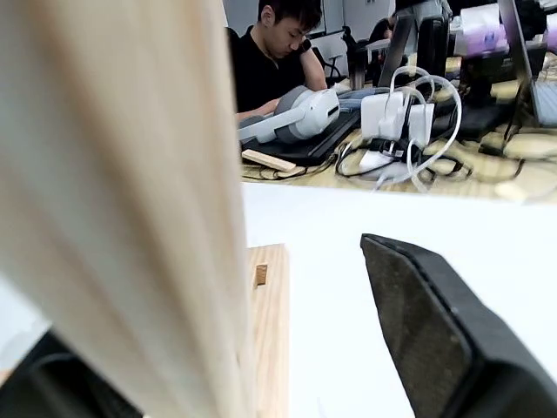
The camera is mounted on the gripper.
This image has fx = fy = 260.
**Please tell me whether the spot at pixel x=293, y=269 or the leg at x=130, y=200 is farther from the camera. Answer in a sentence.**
Of the spot at pixel x=293, y=269 and the leg at x=130, y=200, the camera is farther from the spot at pixel x=293, y=269.

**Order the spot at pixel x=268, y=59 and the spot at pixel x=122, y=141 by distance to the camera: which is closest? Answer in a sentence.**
For the spot at pixel x=268, y=59 versus the spot at pixel x=122, y=141, closer to the camera is the spot at pixel x=122, y=141.

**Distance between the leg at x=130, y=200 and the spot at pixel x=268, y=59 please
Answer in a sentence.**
Measured in 3D, the distance from the leg at x=130, y=200 to the spot at pixel x=268, y=59 is 1169 mm.

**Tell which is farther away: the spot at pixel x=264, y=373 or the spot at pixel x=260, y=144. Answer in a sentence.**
Between the spot at pixel x=264, y=373 and the spot at pixel x=260, y=144, the one lying at greater depth is the spot at pixel x=260, y=144.

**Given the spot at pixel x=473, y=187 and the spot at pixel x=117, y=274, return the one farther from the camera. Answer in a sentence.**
Comparing how far the spot at pixel x=473, y=187 and the spot at pixel x=117, y=274 are from the camera, the farther is the spot at pixel x=473, y=187.

